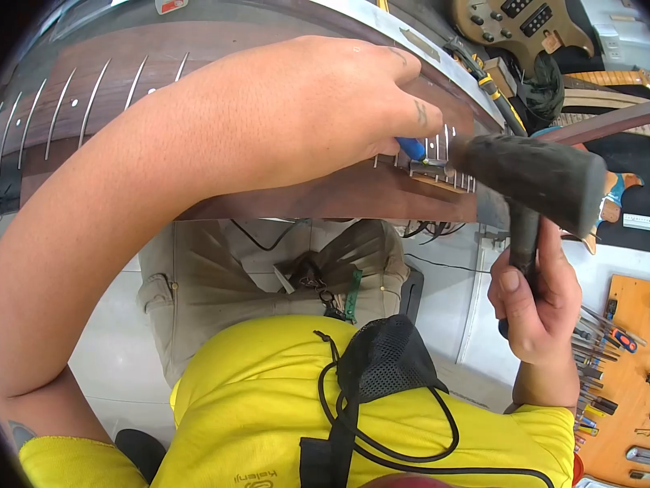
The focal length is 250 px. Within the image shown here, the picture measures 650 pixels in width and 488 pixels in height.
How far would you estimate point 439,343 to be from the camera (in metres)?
0.888

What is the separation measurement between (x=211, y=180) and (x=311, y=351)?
245 millimetres

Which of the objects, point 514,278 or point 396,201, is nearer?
point 514,278

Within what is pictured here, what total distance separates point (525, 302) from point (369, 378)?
0.157 m

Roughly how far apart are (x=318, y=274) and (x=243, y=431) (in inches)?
15.10

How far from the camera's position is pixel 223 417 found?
17.4 cm

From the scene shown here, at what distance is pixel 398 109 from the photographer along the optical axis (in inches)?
4.09

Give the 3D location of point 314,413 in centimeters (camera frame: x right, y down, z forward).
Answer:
(-1.3, 15.9, 19.8)

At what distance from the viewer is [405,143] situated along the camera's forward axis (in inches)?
6.46

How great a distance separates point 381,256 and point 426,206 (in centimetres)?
30.7

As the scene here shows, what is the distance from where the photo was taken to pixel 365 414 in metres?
0.201

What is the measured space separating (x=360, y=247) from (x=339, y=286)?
0.116 meters

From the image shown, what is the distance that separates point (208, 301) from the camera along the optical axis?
0.348 m

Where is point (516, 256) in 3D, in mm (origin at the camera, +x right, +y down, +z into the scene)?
(131, 7, 135)

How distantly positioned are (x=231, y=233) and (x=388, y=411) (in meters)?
0.826

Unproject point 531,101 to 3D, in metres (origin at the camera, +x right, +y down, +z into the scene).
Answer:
(0.484, -0.357, 0.371)

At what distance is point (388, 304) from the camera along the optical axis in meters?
0.515

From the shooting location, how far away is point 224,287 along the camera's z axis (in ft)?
1.204

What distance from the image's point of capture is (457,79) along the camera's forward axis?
0.846ft
